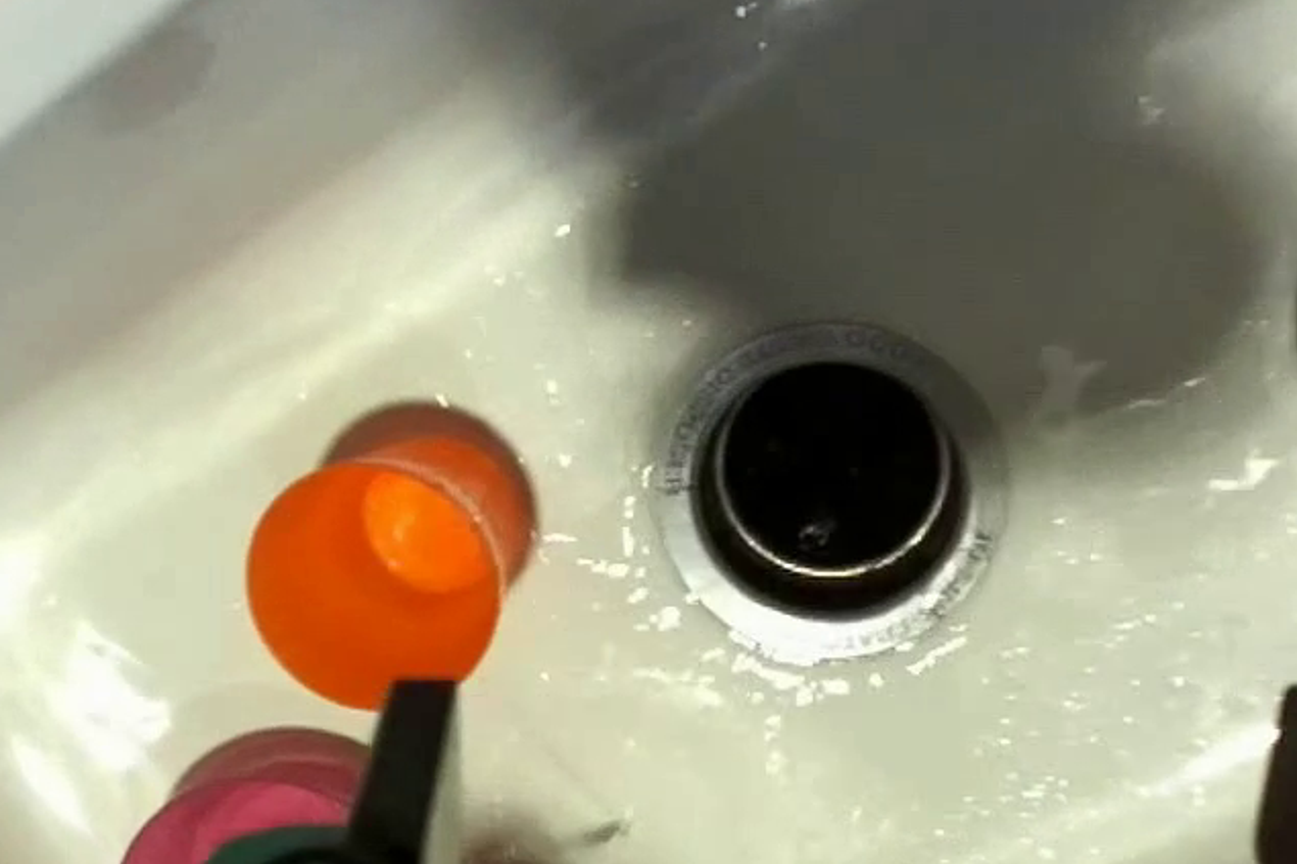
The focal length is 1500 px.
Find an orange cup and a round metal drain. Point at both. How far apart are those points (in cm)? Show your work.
Orange cup: at (391, 544), depth: about 44.4 cm
Round metal drain: at (826, 487), depth: about 50.0 cm
Gap across the image: about 14.0 cm
Depth gap = 50.0 - 44.4 = 5.6 cm
Total distance = sqrt(gap across the image^2 + depth gap^2) = sqrt(14.0^2 + 5.6^2) = 15.1 cm
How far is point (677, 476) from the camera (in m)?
0.505
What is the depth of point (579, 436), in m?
0.506
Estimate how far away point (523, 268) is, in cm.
49.1
